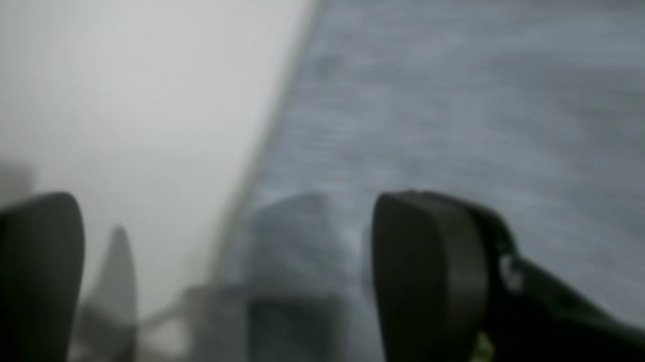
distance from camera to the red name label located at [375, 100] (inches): red name label not visible
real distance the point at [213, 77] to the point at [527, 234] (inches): 4.2
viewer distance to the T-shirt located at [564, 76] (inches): 6.8
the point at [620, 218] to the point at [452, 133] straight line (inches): 2.3
